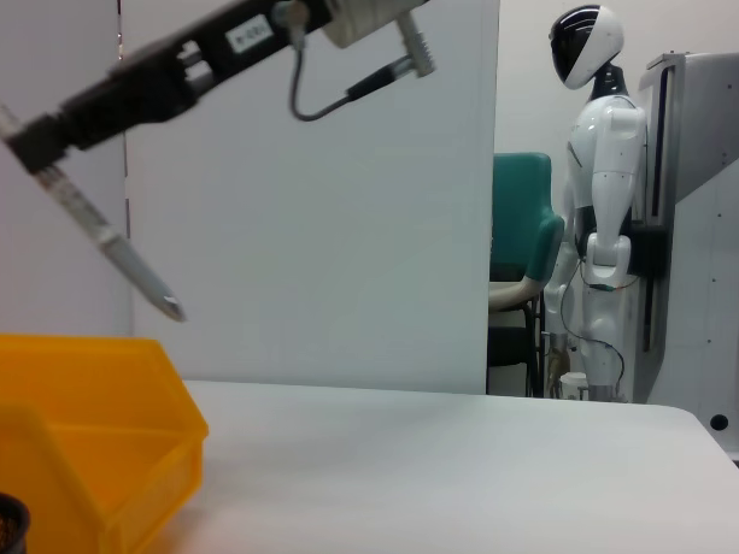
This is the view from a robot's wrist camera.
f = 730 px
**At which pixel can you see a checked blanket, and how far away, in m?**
Not in frame.

**how far between pixel (x=625, y=235) and pixel (x=604, y=354)
Measure in m. Round it.**
0.3 m.

**Relative to the camera, is pixel (x=128, y=222) farther off than pixel (x=602, y=186)?**
No.

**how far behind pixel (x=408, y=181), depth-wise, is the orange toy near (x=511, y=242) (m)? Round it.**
No orange toy in this image.

**Point to a teal chair, then give the depth in m.**
(x=526, y=222), 1.7 m

